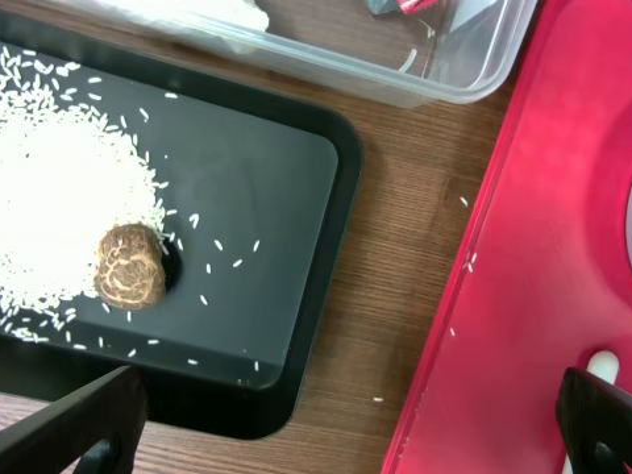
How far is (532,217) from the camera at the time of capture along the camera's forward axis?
0.266m

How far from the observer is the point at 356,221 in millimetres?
267

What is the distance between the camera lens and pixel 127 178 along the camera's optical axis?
0.257 m

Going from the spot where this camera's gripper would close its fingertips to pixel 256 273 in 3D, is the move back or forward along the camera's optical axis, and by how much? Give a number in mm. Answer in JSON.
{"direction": "forward", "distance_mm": 172}

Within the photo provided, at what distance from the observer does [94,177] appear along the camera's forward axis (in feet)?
0.840

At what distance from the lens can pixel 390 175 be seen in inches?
10.37

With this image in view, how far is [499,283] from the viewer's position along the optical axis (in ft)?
0.891

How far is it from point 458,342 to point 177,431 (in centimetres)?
19.3

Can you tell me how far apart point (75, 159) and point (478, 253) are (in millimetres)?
248

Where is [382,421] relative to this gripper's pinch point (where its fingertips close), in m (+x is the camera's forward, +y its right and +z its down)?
(0.191, 0.038, 0.092)

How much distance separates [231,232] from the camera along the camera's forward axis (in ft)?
0.862

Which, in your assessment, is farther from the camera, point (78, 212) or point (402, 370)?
point (402, 370)

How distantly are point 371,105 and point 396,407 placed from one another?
19.8 cm

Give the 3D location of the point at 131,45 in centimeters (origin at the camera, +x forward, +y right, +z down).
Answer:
(24.8, -10.3, -10.7)

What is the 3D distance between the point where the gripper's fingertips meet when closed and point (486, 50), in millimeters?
146

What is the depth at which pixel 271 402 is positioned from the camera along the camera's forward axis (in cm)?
26.8

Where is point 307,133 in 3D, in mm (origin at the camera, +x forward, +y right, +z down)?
(257, -5, -62)

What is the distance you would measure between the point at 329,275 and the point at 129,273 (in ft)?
0.358

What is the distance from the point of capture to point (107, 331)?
269mm

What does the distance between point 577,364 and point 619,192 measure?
12.1cm

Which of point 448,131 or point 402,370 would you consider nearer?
point 448,131

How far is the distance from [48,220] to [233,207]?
106 millimetres

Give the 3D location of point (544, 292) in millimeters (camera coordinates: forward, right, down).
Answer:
(273, 153, 38)

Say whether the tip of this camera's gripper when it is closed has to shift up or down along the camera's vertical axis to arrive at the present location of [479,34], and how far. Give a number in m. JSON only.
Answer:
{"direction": "up", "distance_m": 0.125}

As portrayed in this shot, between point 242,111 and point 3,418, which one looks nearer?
point 242,111
